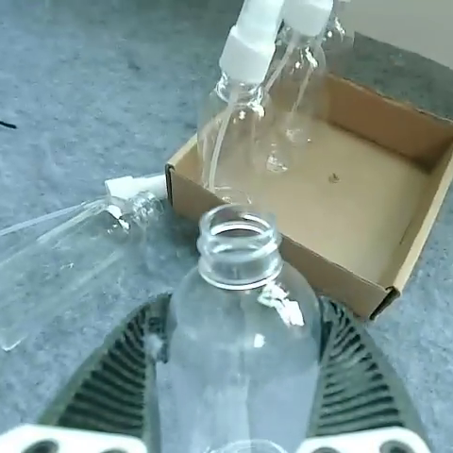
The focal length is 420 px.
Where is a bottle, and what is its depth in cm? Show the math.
Position in the image: (243, 327)
Opposite edges: (166, 328), (320, 328)
Size in the image = 320 - 166 = 154 px
Actual size ~ 4.0 cm
Distance = focal length * actual size / size in the image = 420 * 4.0 / 154 = 10.9 cm
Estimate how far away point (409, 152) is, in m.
0.334
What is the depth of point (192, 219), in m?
0.278
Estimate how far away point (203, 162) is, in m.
0.245
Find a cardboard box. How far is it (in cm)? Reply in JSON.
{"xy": [357, 208], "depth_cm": 30.3}
